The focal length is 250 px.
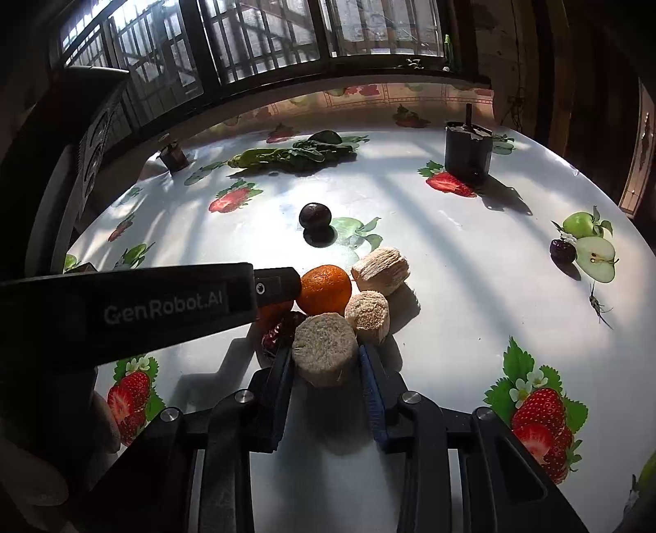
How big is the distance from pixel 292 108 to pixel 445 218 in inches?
17.36

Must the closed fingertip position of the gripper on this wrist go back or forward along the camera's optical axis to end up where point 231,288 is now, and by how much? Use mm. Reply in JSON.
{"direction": "back", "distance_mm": 33}

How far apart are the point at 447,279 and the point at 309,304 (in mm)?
92

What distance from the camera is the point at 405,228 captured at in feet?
0.634

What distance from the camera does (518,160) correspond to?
0.247 meters

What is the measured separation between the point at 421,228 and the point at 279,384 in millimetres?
162

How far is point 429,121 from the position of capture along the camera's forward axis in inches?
15.16

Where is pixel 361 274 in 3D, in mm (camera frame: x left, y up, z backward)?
(-21, 5, -140)

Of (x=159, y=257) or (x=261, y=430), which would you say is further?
(x=159, y=257)

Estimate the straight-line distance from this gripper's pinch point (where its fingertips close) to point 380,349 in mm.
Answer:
29

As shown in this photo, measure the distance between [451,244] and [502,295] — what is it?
2.24 inches

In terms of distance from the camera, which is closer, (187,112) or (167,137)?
(167,137)

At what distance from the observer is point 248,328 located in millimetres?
156

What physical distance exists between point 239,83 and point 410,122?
3.517 ft

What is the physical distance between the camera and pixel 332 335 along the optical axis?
113mm

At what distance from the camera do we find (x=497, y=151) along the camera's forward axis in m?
0.276

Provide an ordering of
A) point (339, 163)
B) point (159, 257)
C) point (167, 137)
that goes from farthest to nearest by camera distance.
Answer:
point (167, 137), point (339, 163), point (159, 257)

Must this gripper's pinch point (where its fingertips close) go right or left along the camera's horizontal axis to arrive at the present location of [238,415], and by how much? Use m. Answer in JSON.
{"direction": "left", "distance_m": 0.028}

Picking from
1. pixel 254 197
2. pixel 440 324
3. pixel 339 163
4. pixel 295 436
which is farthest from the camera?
pixel 339 163

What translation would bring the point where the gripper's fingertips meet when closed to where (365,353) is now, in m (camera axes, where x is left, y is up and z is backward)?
(-0.017, 0.005, 0.022)

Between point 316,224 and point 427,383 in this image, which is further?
point 316,224

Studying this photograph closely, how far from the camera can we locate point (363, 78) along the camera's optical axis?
794 mm

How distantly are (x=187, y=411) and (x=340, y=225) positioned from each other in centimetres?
18.1

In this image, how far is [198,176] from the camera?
39.6 centimetres

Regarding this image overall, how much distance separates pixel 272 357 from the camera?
0.137m

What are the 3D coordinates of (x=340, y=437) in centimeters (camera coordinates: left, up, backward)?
(-0.8, -7.4, -10.4)

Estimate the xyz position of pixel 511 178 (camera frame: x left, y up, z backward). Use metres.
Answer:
(-0.231, 0.129, -0.228)
